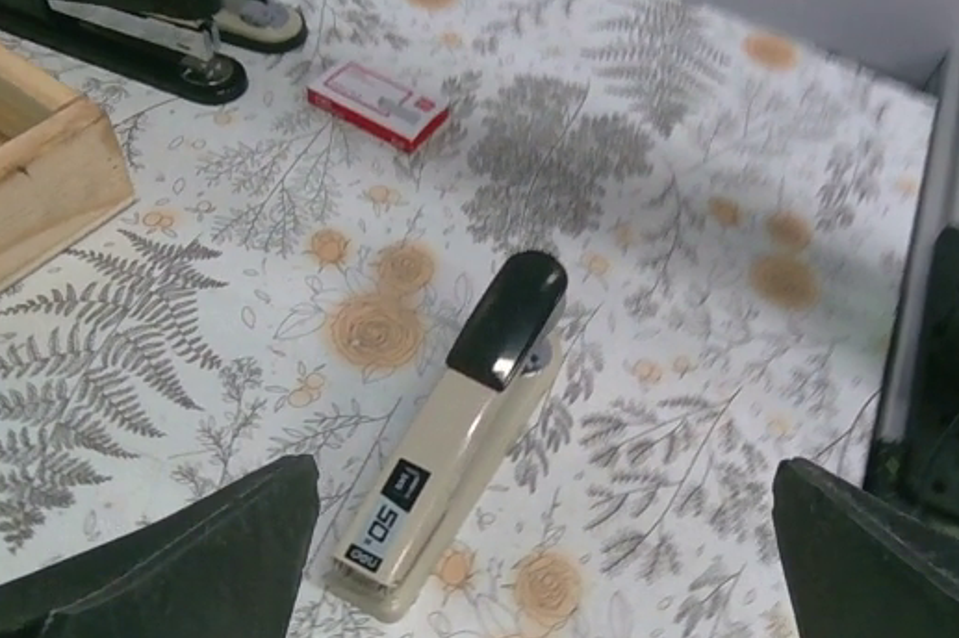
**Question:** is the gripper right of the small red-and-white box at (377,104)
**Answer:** yep

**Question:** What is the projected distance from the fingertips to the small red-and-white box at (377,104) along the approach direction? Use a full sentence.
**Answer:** The forward offset of the small red-and-white box at (377,104) from the gripper's fingertips along the approach axis is 314 millimetres.

